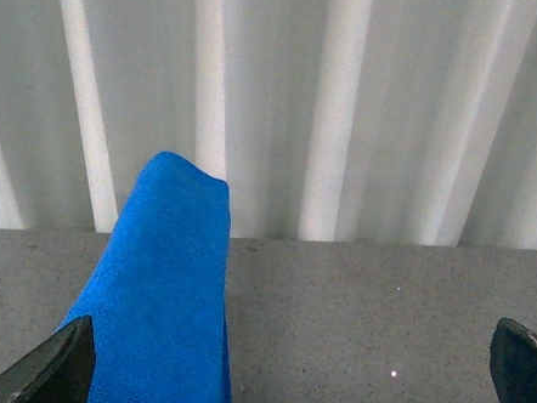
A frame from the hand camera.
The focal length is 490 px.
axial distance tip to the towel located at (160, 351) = 15 centimetres
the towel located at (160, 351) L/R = left
